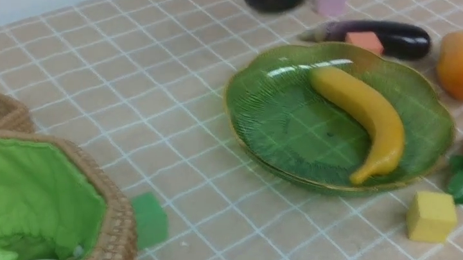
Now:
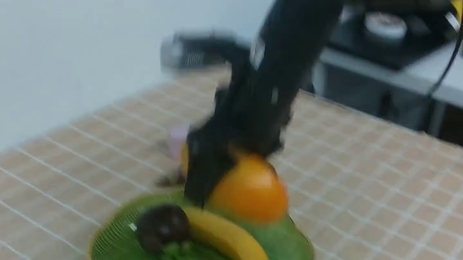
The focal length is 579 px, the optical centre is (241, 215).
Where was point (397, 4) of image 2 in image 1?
moved
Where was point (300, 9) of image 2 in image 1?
moved
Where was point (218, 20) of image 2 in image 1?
out of view
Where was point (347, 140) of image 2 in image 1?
out of view
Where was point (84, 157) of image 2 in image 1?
out of view
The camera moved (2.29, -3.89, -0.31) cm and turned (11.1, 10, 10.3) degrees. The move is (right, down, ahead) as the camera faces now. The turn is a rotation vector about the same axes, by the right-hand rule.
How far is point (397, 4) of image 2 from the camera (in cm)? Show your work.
Same point in image 1: it moved, so can't triangulate
Depth by eye ≈ 42.5 cm
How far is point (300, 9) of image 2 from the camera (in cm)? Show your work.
Same point in image 1: it moved, so can't triangulate
Depth by eye ≈ 45.7 cm
